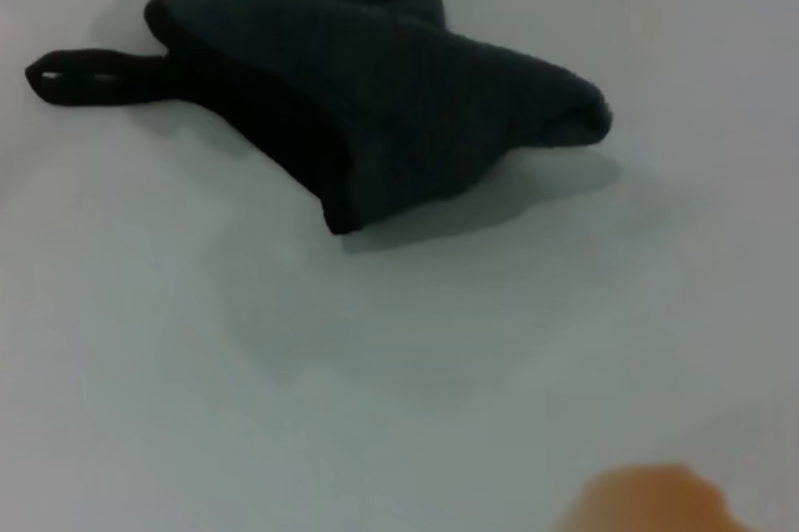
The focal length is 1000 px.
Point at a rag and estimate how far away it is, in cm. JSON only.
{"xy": [387, 87], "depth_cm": 26.4}
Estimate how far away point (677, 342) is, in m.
0.261
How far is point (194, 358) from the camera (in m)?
0.261
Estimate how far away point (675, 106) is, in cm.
29.7
